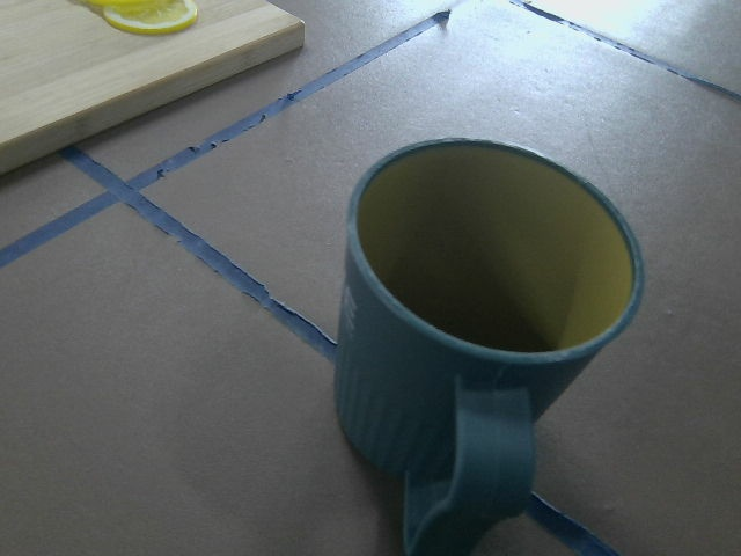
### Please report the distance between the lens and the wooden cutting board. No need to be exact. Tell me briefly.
12 in or so.

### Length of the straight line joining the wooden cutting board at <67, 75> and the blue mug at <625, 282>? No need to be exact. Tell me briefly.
They're about 12 in apart.

